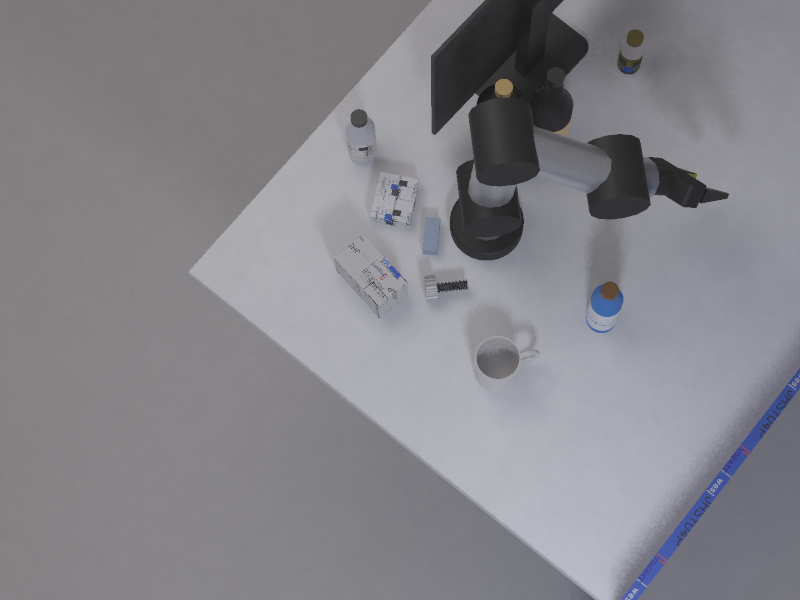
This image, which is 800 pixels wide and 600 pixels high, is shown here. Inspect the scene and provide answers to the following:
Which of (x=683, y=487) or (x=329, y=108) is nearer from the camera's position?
(x=683, y=487)

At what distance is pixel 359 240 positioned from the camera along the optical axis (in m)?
2.918

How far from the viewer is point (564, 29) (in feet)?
10.199

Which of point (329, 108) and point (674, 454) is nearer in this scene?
point (674, 454)

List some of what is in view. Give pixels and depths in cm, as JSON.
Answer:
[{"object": "bottle", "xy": [361, 138], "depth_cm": 293.1}]

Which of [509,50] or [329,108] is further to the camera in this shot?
[329,108]

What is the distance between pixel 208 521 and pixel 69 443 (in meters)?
0.374

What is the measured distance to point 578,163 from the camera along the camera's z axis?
2651mm

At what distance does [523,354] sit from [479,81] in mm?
503

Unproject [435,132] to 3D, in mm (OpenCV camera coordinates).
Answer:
(64, -300, 2956)

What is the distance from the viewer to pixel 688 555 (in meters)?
3.677

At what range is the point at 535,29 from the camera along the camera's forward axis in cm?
292.2

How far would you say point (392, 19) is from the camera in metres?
4.100

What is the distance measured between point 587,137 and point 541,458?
0.613 meters

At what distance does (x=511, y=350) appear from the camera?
289.5cm

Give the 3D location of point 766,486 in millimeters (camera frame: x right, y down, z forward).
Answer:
(827, 421, 3721)

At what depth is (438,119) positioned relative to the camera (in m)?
2.916

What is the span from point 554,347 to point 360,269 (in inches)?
14.63
